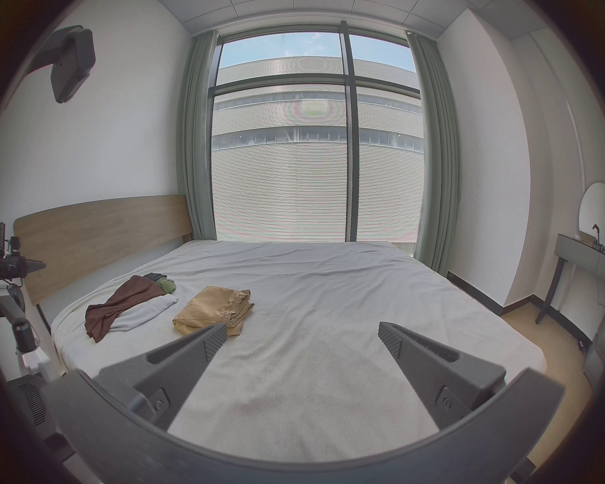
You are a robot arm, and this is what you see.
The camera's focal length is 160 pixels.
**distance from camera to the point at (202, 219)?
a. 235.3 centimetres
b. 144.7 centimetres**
b

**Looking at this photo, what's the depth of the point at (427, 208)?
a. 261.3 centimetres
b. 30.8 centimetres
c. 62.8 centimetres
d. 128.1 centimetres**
d

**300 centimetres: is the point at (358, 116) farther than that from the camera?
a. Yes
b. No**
b

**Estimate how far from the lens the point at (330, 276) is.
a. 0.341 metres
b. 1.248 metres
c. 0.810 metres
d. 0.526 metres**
c

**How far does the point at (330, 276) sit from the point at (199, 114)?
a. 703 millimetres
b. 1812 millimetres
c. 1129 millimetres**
b

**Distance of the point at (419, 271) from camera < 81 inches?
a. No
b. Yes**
b

